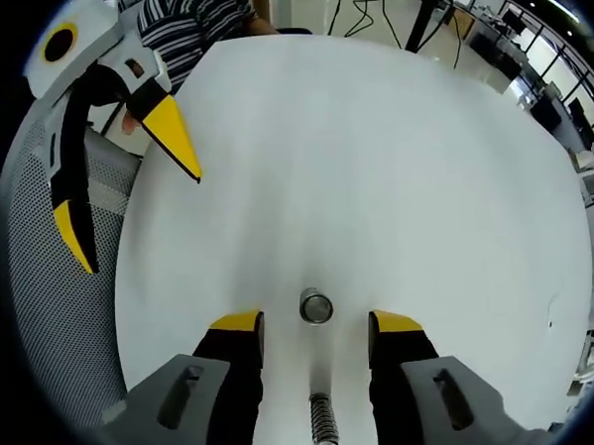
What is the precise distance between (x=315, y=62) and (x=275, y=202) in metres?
0.210

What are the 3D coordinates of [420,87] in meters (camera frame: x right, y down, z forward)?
(0.171, -0.191, 0.211)

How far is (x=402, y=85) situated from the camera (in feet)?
0.689

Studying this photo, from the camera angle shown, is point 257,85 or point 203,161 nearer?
point 203,161

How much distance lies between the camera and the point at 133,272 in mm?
148

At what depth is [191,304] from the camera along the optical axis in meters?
0.141

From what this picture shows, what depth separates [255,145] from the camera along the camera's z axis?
0.591 feet

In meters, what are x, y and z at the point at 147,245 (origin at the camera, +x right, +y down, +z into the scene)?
(-0.136, 0.020, 0.155)

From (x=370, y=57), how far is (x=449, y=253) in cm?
28.9

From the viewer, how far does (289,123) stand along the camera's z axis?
0.187 m

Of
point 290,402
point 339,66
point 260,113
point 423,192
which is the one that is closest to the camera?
point 290,402

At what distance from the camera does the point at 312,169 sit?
17.1 centimetres

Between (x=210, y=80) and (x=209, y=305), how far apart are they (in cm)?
26.8

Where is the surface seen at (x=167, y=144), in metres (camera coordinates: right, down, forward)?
(-0.066, -0.039, 0.086)

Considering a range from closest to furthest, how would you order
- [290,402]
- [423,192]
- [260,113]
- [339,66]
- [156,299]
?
[290,402]
[156,299]
[423,192]
[260,113]
[339,66]

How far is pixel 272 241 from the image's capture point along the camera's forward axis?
0.506 feet

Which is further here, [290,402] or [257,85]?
[257,85]

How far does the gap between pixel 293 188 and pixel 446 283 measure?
15.4cm

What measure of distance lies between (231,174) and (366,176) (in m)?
0.115

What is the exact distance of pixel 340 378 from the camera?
0.122m

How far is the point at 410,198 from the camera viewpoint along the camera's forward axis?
0.533 feet

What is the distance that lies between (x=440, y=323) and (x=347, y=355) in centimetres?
8.4

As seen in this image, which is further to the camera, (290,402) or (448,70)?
(448,70)
